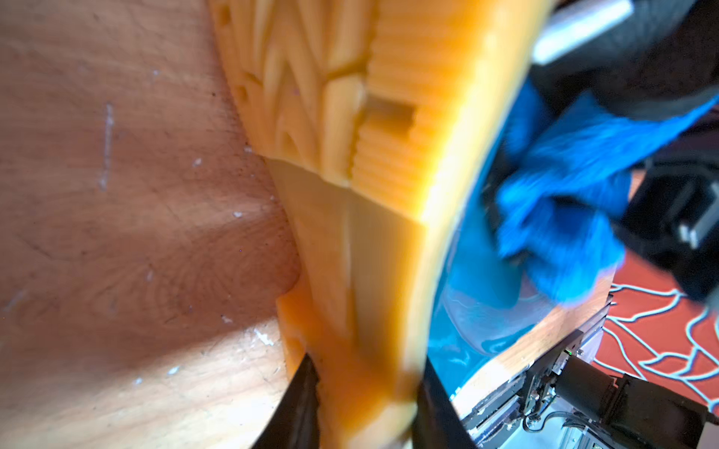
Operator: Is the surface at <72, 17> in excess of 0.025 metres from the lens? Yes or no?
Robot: yes
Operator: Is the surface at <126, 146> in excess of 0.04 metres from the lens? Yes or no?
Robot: yes
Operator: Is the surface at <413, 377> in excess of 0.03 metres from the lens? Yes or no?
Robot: yes
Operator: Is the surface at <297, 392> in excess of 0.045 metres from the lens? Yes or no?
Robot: yes
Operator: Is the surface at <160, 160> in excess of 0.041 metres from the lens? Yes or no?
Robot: yes
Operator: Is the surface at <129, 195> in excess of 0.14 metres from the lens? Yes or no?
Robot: no
